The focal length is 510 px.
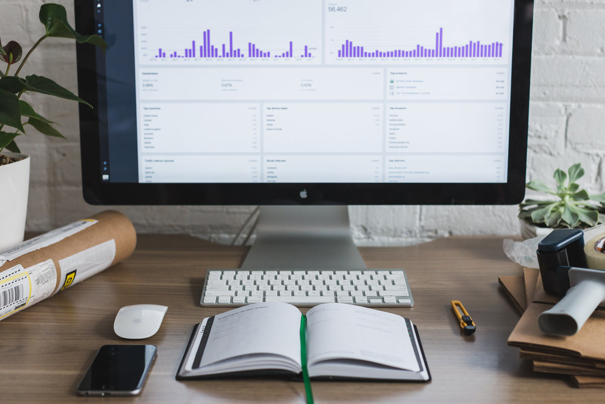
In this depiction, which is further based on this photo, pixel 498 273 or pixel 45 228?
pixel 45 228

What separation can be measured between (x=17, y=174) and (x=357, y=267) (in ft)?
1.67

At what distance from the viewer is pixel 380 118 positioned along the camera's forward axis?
0.77 metres

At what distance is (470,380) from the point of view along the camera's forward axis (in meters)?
0.50

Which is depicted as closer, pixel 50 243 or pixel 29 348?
pixel 29 348

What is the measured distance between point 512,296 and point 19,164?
2.32 ft

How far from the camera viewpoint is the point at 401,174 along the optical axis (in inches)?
31.2

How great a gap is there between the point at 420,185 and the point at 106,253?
494 mm

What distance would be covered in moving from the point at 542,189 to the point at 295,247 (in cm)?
43

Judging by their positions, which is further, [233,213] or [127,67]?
[233,213]

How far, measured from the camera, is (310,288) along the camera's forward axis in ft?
2.21

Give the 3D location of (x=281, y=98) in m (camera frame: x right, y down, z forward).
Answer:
(-0.03, -0.16, 0.77)

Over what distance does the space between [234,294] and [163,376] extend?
175mm

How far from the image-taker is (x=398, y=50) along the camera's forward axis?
755 mm

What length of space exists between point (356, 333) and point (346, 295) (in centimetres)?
13

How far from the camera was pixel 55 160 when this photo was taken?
41.1 inches

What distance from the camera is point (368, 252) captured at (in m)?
0.88

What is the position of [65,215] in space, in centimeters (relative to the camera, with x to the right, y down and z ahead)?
(-50, 3, 108)

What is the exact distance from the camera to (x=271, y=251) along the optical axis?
2.70 feet

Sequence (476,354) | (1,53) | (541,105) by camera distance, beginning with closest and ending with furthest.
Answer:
1. (476,354)
2. (1,53)
3. (541,105)

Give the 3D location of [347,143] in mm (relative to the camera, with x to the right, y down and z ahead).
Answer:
(70, -90, 783)

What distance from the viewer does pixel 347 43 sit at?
29.6 inches

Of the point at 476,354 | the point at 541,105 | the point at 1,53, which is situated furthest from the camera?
the point at 541,105
